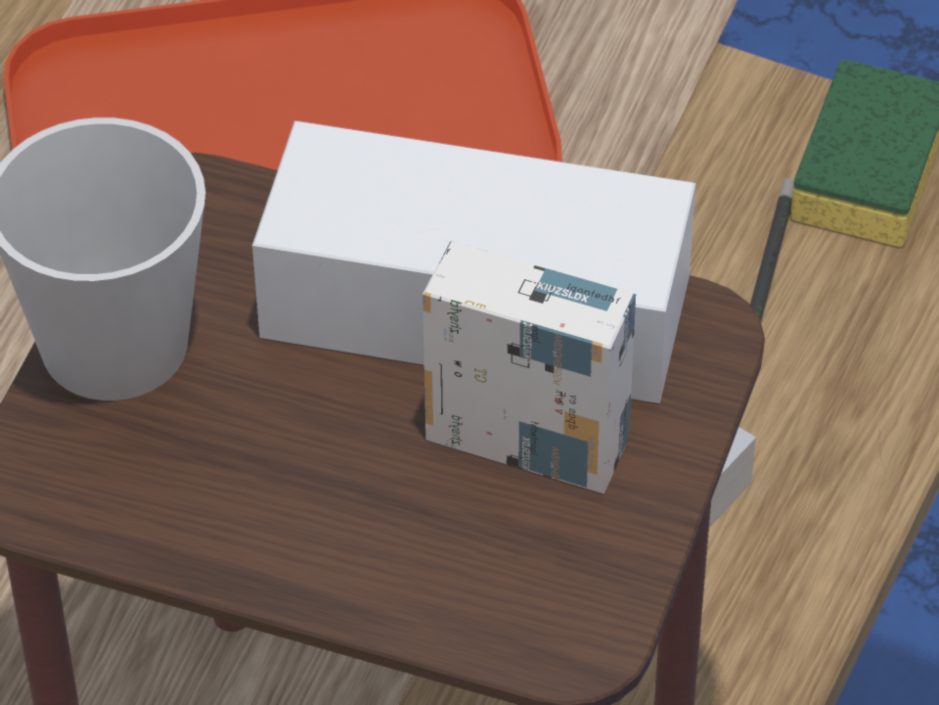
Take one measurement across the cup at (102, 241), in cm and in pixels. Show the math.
Real size ≈ 10.5 cm
Edges: (102, 117), (102, 399)
Apparent size = 399 − 117 = 282 px
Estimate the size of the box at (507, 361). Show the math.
Real size ≈ 7.8 cm
Edges: (423, 337), (630, 396)
Apparent size = √((630 − 423)² + (396 − 337)²) = 215 px
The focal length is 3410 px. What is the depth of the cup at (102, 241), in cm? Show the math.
Depth = focal length × real size ÷ apparent size = 3410 × 10.5 ÷ 282 = 127.0 cm
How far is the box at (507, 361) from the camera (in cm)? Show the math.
Depth = focal length × real size ÷ apparent size = 3410 × 7.8 ÷ 215 = 123.7 cm
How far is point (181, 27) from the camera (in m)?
1.793
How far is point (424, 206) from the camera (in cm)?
125.4
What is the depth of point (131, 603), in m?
1.562
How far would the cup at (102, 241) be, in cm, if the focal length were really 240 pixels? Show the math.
Depth = focal length × real size ÷ apparent size = 240 × 10.5 ÷ 282 = 8.9 cm
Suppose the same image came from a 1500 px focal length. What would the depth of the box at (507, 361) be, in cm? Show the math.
Depth = focal length × real size ÷ apparent size = 1500 × 7.8 ÷ 215 = 54.4 cm
